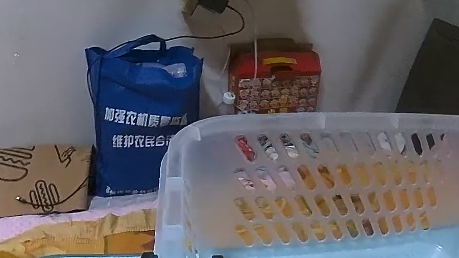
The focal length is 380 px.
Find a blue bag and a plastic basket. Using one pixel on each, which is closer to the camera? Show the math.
Blue bag: pixel (145, 95), depth ~ 81.4 cm
Plastic basket: pixel (431, 215), depth ~ 28.8 cm
Compare the depths: 28.8 < 81.4
Closer: plastic basket
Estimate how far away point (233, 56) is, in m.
0.967
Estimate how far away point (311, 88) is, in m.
1.023
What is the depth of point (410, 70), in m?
1.130
